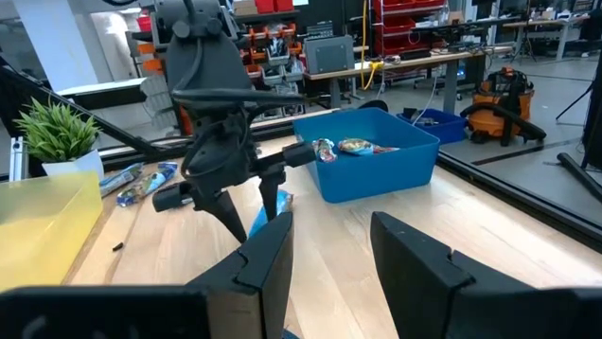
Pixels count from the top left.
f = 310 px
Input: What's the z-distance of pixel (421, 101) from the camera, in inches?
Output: 135.6 in
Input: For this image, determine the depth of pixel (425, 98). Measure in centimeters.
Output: 345.6 cm
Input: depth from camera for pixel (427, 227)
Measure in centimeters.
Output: 37.2 cm
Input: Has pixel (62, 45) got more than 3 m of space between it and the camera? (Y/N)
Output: Y
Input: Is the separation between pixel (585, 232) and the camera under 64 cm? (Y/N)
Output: Y
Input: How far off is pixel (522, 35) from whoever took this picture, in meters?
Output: 4.617 m
